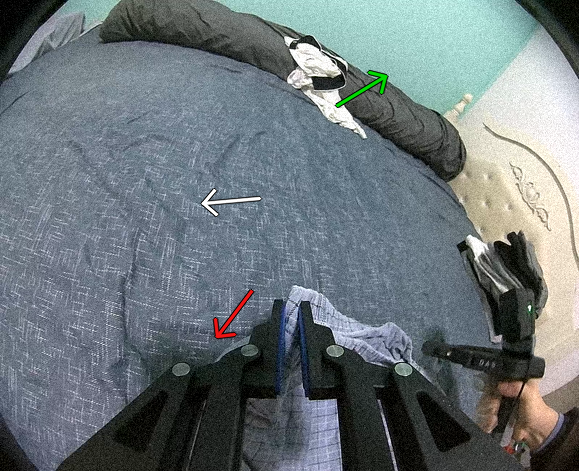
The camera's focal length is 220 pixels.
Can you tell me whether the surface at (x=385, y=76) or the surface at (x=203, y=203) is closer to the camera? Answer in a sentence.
Comparing how far the surface at (x=385, y=76) and the surface at (x=203, y=203) are from the camera, the nearer is the surface at (x=203, y=203).

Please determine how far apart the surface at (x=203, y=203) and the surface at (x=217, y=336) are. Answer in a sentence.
The actual distance between the surface at (x=203, y=203) and the surface at (x=217, y=336) is close to 4.9 in.

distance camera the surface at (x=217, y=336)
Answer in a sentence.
The z-distance from the camera to the surface at (x=217, y=336) is 6.1 in.

